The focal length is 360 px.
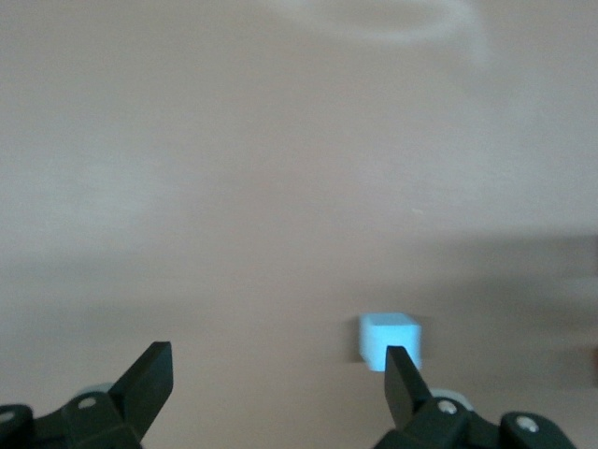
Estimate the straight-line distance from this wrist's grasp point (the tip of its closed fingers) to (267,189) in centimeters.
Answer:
36.7

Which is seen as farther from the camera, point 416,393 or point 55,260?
point 55,260

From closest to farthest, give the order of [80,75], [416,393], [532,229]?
[416,393] → [80,75] → [532,229]

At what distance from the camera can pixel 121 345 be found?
50.8 centimetres

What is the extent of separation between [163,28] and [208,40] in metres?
0.07

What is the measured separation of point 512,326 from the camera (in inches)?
20.99

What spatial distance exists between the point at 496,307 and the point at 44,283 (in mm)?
649

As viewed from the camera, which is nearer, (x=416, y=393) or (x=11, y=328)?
(x=416, y=393)

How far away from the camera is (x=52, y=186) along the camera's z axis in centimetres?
49.7

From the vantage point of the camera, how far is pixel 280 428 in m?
0.52

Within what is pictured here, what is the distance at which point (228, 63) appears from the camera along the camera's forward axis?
501mm

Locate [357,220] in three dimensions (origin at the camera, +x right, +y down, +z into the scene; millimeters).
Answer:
(79, -12, 517)

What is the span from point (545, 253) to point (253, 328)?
1.451 feet

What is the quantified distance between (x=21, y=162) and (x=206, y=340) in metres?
0.35

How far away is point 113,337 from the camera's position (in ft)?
1.66

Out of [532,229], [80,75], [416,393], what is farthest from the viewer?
[532,229]

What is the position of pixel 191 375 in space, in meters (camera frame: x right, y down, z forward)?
(-0.158, 0.210, 0.514)

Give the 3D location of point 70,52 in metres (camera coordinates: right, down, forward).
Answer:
(-0.317, -0.240, 0.491)

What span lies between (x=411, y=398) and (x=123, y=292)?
485 mm

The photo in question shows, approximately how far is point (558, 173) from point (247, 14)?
504 mm

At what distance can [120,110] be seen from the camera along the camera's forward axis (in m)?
0.50

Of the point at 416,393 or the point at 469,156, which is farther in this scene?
the point at 469,156

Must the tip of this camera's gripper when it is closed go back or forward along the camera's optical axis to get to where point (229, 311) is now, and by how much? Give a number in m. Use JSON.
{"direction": "forward", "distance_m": 0.350}

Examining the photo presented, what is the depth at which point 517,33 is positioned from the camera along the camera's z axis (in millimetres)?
518

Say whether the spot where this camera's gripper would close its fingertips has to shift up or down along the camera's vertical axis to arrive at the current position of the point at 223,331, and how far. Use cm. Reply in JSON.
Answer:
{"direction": "down", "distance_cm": 8.4}

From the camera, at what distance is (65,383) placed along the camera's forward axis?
19.92 inches

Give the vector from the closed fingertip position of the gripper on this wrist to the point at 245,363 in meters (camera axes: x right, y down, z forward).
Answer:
(-0.071, 0.131, 0.353)
